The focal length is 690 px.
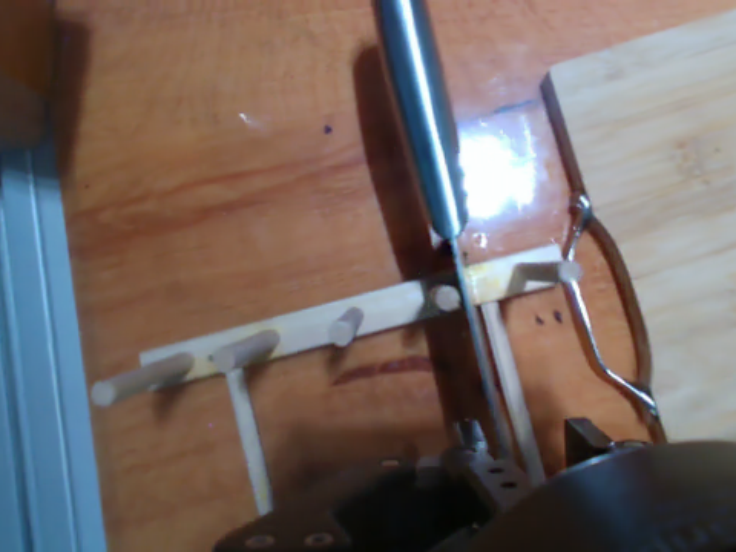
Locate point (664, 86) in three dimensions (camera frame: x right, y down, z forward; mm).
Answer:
(146, -94, 337)

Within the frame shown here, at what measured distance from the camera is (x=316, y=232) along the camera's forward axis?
35.9cm

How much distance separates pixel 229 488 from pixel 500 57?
0.856 ft

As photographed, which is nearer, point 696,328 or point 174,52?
point 696,328

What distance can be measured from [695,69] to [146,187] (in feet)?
0.926

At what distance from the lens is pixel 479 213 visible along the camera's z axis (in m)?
0.355

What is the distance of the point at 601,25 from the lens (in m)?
0.356

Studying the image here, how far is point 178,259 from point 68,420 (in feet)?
0.324

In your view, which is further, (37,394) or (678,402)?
(37,394)

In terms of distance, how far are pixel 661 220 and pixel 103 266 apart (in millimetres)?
282

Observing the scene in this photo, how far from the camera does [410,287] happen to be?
34.0cm

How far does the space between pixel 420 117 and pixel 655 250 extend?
0.500ft

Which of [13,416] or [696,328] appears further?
[13,416]

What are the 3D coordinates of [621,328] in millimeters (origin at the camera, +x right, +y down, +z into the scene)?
(129, 27, 347)

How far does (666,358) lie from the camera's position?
332 millimetres

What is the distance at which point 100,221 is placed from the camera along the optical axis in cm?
36.5

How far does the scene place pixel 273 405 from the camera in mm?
357

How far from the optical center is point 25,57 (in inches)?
13.44

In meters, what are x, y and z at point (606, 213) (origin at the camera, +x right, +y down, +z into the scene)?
(0.117, -0.031, 0.336)

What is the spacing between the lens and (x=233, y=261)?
361 mm

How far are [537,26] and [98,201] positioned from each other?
0.244 meters
